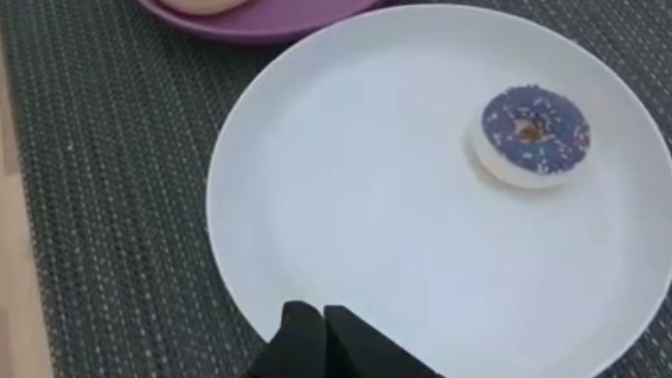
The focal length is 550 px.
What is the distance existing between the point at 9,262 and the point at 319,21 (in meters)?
0.206

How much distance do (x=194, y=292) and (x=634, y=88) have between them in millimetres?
234

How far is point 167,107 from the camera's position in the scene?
299mm

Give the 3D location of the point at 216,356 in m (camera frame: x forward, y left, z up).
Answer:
(0.235, 0.053, -0.074)

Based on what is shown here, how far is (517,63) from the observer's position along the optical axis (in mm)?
285

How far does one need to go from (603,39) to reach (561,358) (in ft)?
0.563

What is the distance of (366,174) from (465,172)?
0.046 metres

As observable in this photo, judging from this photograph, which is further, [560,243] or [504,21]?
[504,21]

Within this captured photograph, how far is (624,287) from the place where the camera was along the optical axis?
23.0 cm

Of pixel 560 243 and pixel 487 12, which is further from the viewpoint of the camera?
pixel 487 12

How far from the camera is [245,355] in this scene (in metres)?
0.235

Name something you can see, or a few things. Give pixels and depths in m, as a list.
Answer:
- white plate (403,279): 0.245 m

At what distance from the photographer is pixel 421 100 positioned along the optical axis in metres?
0.283

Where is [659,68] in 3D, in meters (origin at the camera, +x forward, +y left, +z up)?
(0.294, -0.156, 0.058)

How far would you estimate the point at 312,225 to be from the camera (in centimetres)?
25.8

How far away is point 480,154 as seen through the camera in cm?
26.1

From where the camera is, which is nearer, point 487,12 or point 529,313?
point 529,313

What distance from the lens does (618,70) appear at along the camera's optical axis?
29.5 cm
